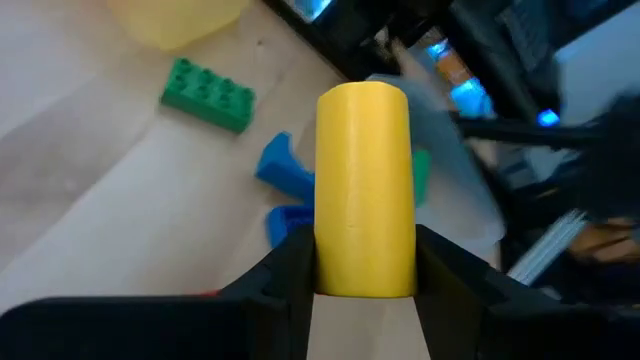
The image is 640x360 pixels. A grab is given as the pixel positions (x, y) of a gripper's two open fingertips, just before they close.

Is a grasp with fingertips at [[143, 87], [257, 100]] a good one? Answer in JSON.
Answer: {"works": true}

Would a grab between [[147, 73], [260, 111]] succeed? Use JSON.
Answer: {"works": true}

